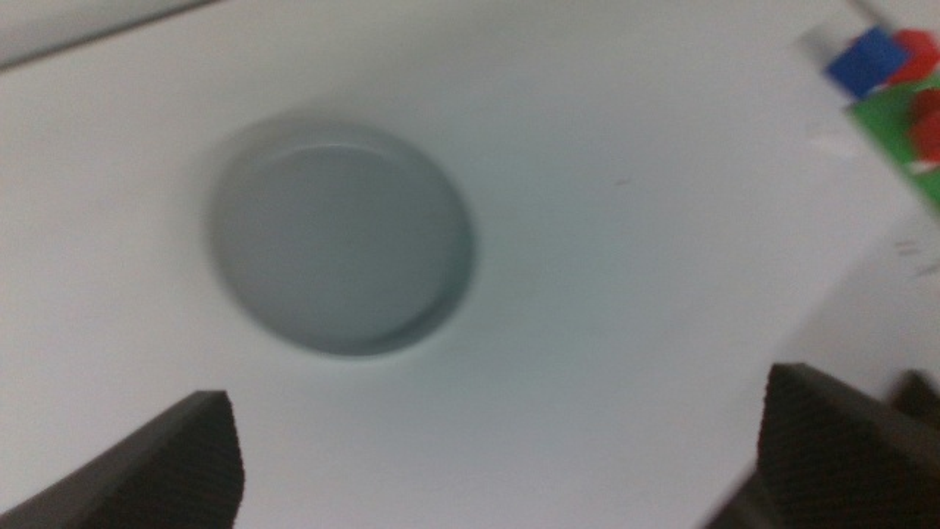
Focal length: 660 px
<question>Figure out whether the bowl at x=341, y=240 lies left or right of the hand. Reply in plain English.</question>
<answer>Left, that's it.</answer>
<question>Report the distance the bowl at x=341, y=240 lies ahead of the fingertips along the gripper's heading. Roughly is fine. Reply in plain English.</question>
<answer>The bowl at x=341, y=240: 36cm.</answer>
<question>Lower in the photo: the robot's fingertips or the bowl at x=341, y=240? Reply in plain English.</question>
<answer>The robot's fingertips are lower in the photo.</answer>
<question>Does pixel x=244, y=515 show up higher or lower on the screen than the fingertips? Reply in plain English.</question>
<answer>Pixel x=244, y=515 is lower in the picture.</answer>
